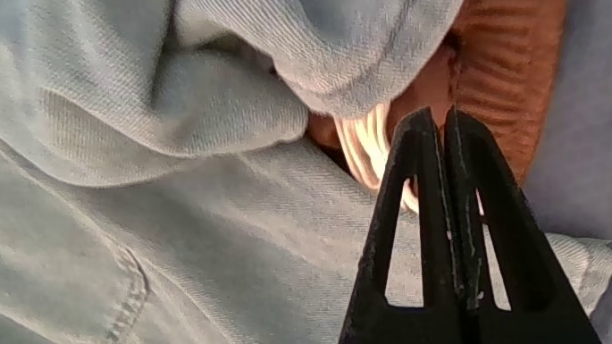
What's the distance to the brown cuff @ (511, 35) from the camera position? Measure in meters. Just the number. 0.197
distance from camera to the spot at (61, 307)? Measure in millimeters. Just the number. 376
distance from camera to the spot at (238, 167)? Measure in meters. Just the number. 0.282
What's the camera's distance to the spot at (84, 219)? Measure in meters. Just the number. 0.338
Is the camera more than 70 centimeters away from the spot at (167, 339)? nope
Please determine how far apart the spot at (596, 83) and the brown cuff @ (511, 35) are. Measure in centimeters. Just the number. 4.7
